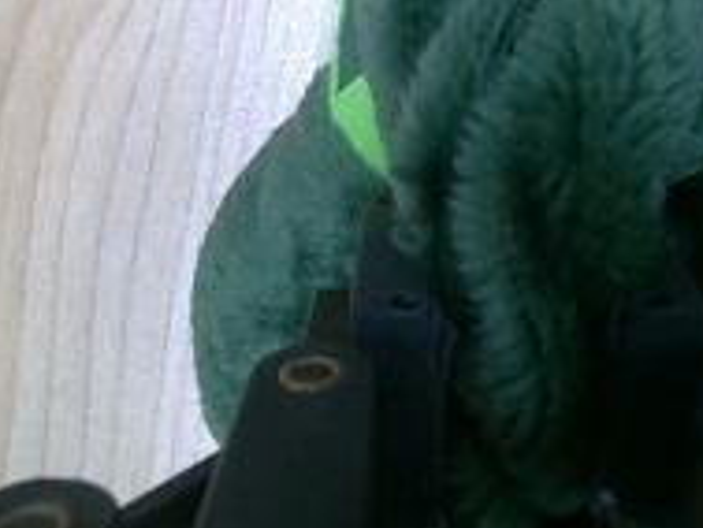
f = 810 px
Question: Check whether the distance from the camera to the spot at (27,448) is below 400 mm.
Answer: Yes

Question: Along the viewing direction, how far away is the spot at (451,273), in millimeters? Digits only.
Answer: 83

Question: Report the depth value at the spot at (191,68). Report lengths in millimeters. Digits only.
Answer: 184

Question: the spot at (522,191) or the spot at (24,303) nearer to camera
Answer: spot at (522,191)

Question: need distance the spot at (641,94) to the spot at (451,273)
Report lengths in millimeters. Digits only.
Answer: 26

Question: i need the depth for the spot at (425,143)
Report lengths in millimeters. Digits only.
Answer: 82

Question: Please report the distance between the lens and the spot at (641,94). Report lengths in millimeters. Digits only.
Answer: 72

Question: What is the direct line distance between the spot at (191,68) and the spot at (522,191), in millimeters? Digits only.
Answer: 124

